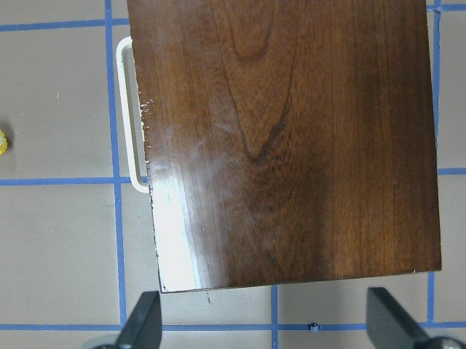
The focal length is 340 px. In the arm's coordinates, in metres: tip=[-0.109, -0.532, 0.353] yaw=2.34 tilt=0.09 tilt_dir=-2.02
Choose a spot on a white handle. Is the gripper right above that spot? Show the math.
White handle: at (124, 108)
Going straight down, the gripper lands at: (255, 234)
Gap right in the image ≈ -0.147 m
Gap up in the image ≈ 0.134 m
Image right, in the arm's axes = (cos(yaw), sin(yaw)) = (cos(2.34), sin(2.34)) = (-0.696, 0.718)
Image up, in the arm's axes = (-sin(yaw), cos(yaw)) = (-0.718, -0.696)
Move = gap right × image right + gap up × image up = -0.147 × (-0.696, 0.718) + 0.134 × (-0.718, -0.696) = (0.006, -0.199) m
New position = tip + move = (-0.109, -0.532) + (0.006, -0.199) = (-0.103, -0.731) m
Distance to move = √(0.006² + (-0.199)²) = 0.199 m
Lined up (within 0.02 m)? 0.199 ≥ 0.02, so no
